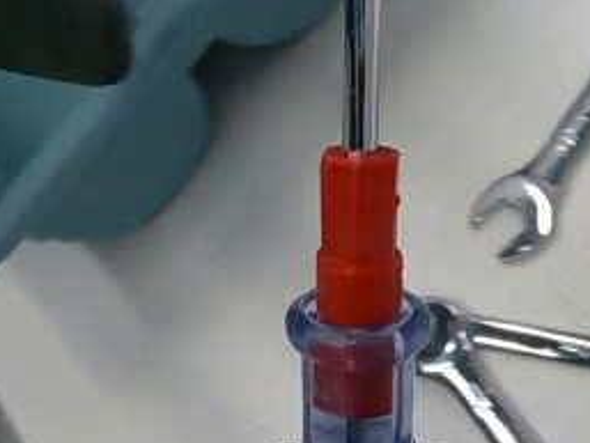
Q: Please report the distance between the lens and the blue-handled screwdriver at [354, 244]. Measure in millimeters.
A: 120
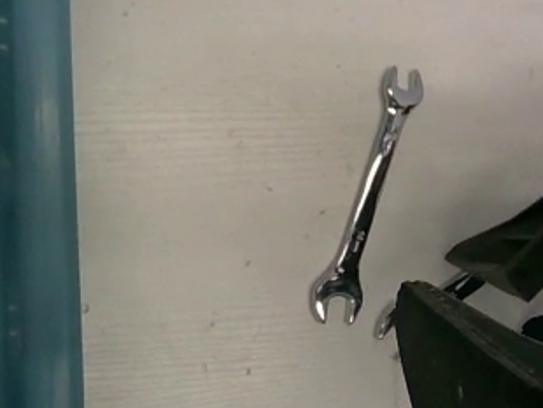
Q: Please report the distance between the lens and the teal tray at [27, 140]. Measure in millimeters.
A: 224
